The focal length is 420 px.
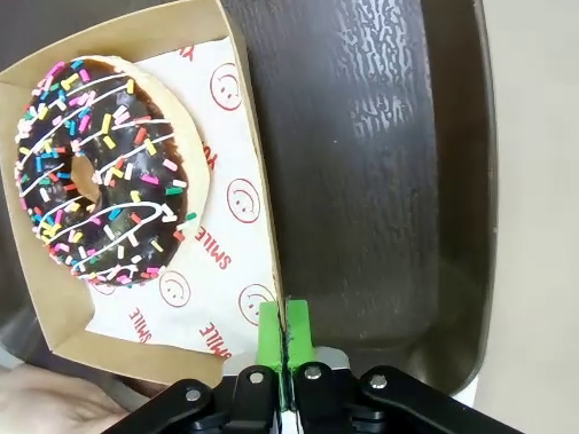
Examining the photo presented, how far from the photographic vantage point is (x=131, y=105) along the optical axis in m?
0.136

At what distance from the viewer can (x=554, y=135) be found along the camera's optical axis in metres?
0.330

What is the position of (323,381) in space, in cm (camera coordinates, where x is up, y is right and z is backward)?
(-4.2, 0.9, -10.1)

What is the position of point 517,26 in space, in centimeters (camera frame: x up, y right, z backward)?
(16.8, 20.7, -30.6)

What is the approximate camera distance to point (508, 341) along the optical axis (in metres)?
0.402

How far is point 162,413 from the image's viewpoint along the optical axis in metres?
0.092

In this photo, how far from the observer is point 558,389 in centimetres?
41.5

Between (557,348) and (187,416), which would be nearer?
(187,416)

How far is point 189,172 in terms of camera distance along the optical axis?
0.464ft

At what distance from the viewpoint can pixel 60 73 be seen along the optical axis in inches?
5.63

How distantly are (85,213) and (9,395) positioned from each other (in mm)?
144

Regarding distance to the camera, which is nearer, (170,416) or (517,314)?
(170,416)

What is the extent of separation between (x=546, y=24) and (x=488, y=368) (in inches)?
14.37

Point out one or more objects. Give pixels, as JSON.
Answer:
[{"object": "sprinkled donut", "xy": [109, 186]}, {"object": "paper box", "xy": [29, 103]}]

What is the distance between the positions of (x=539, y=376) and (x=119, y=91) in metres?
0.514

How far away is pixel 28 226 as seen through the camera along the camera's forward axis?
17.1 cm

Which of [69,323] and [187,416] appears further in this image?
[69,323]

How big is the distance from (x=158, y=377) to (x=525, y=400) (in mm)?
464
